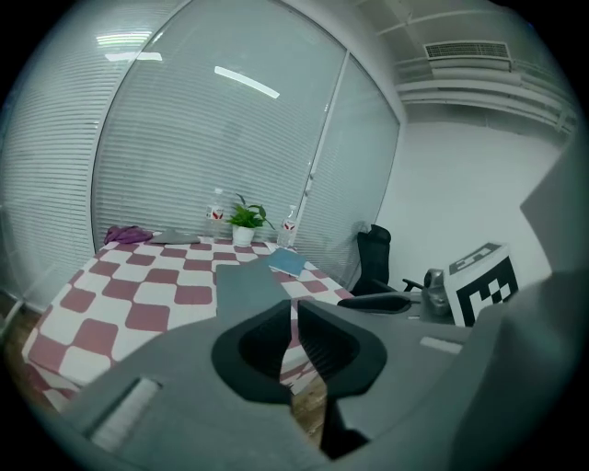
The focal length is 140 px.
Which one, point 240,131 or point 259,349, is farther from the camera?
point 240,131

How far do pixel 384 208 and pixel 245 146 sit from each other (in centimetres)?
153.5

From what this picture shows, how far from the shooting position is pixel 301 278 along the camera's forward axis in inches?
18.92

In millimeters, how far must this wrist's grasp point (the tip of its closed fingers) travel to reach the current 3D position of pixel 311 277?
417

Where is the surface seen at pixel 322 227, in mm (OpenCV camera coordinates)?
(217, -47, 1031)

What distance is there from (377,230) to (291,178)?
1.10 metres

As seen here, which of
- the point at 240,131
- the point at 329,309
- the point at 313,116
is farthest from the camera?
the point at 313,116

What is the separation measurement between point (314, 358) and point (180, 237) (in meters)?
0.61

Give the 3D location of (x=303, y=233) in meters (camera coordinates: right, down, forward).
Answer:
(0.064, -0.005, 0.939)

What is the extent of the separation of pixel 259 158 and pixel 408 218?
5.011ft

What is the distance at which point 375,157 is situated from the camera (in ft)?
3.68

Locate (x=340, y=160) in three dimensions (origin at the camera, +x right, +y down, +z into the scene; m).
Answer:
(0.331, -0.527, 0.902)

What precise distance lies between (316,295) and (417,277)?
4.707 ft

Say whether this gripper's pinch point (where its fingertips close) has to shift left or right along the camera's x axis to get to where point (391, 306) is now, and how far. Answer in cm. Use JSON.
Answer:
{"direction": "right", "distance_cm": 11.7}

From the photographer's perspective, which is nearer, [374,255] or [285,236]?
[285,236]

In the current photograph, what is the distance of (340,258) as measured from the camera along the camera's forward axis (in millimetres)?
1341

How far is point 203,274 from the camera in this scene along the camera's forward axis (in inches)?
13.38

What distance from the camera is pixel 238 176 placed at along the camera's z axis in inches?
23.84

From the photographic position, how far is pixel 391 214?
1.37 metres

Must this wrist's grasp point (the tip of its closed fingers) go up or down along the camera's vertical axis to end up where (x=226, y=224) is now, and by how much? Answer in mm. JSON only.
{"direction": "up", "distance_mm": 101}

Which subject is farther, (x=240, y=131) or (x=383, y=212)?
(x=383, y=212)

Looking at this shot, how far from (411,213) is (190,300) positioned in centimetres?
179.5

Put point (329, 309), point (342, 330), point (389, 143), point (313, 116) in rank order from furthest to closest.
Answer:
point (389, 143) > point (313, 116) > point (329, 309) > point (342, 330)

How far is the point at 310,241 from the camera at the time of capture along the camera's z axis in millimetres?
1005

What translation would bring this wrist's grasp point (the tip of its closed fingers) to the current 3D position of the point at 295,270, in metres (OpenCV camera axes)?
(0.000, 0.084, 0.395)

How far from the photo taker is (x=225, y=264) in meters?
0.43

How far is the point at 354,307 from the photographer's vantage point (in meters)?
0.16
